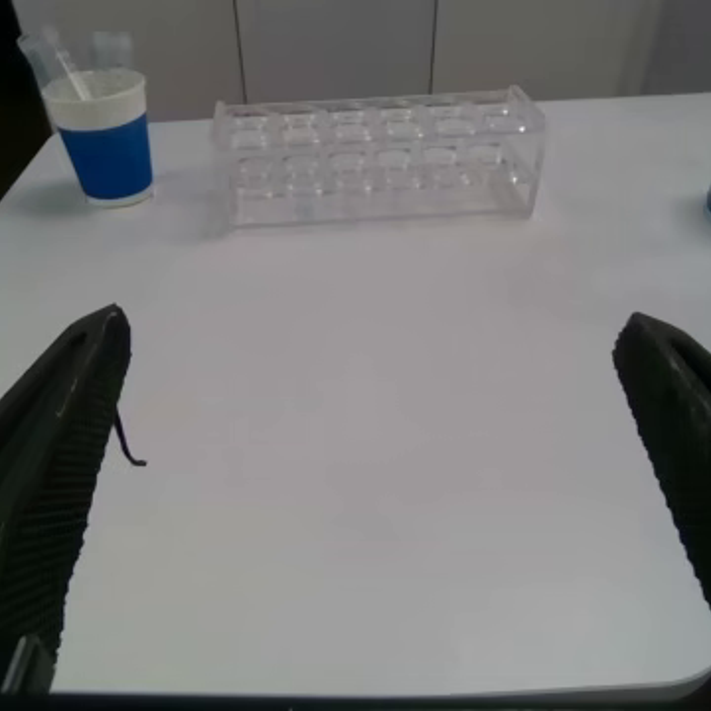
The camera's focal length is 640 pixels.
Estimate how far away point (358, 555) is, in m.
0.274
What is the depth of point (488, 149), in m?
0.462
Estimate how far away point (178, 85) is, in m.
1.300
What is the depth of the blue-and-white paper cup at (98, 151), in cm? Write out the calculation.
Physical size ≈ 10.3 cm
Opposite edges: (92, 71), (102, 203)
Size in the image = sqrt((102 - 92)^2 + (203 - 71)^2) = 132 px
Distance = focal length * physical size / size in the image = 640 * 10.3 / 132 = 49.9 cm
